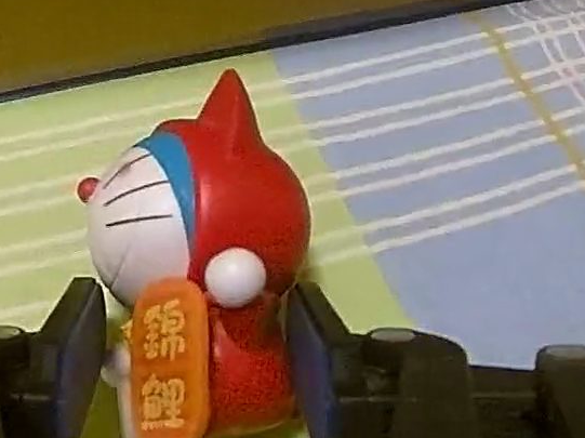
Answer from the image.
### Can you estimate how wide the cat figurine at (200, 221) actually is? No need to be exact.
about 4cm

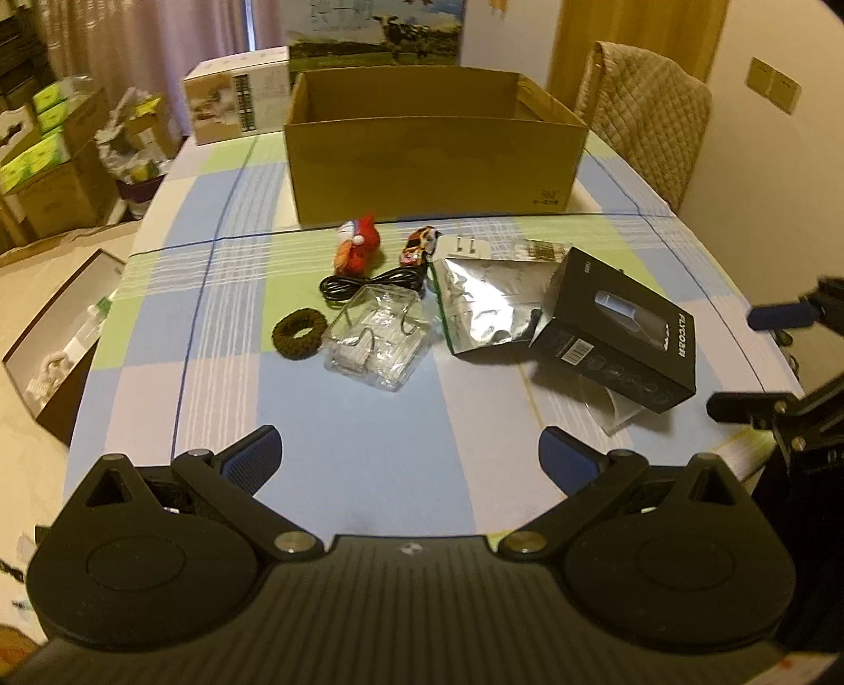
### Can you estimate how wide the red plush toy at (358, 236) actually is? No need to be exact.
about 4cm

